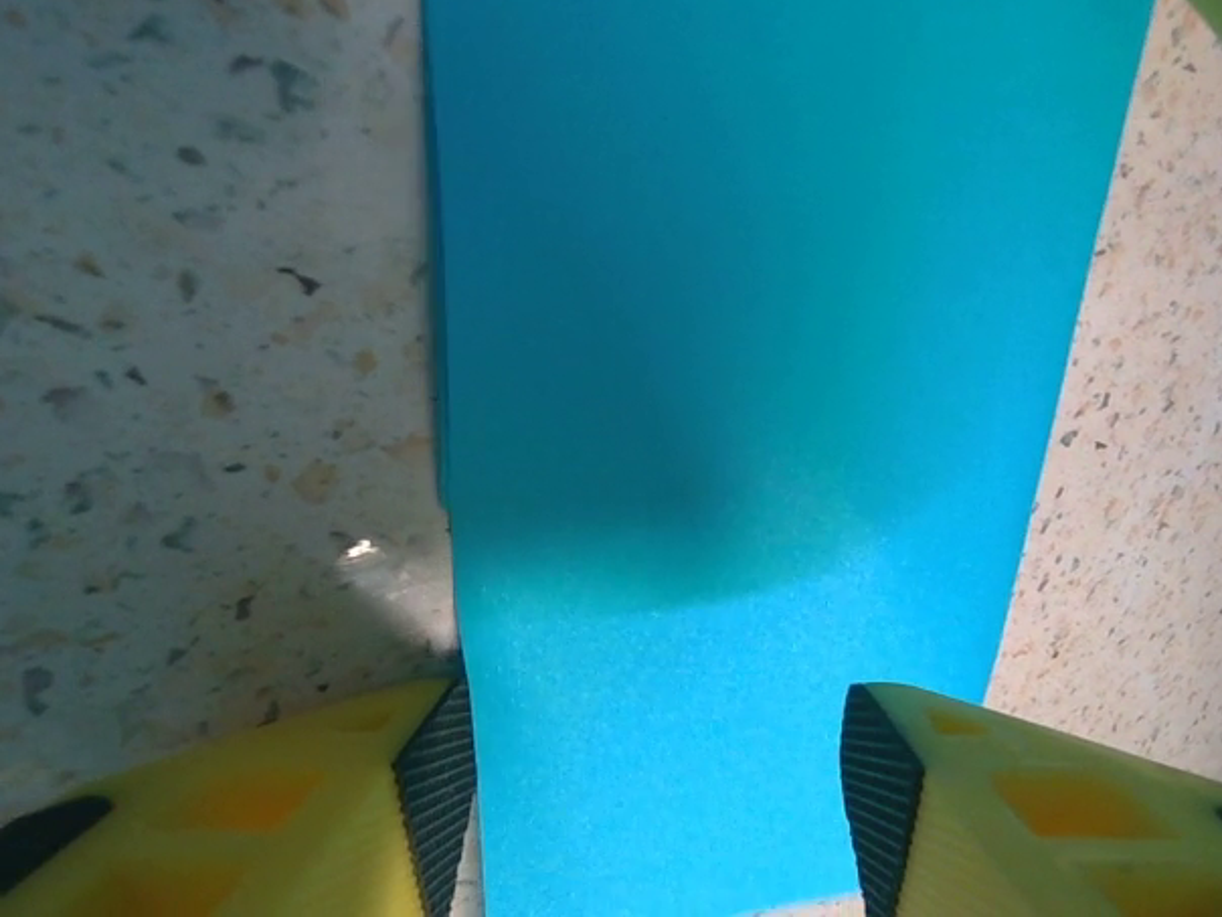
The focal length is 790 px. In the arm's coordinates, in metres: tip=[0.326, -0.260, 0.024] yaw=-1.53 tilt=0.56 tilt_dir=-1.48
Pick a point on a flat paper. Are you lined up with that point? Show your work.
Flat paper: pixel (749, 310)
Spot straight below the gripper: (607, 657)
Offset right in the image ≈ 0.019 m
Offset up in the image ≈ 0.043 m
Image right, in the arm's axes = (cos(yaw), sin(yaw)) = (cos(-1.53), sin(-1.53)) = (0.041, -0.999)
Image up, in the arm's axes = (-sin(yaw), cos(yaw)) = (0.999, 0.041)
Move = offset right · image right + offset up · image up = 0.019 · (0.041, -0.999) + 0.043 · (0.999, 0.041) = (0.044, -0.017) m
Target = tip + move = (0.326, -0.260) + (0.044, -0.017) = (0.370, -0.277) m
Distance to move = √(0.044² + (-0.017)²) = 0.047 m
Lined up (within 0.02 m)? 0.047 ≥ 0.02, so no
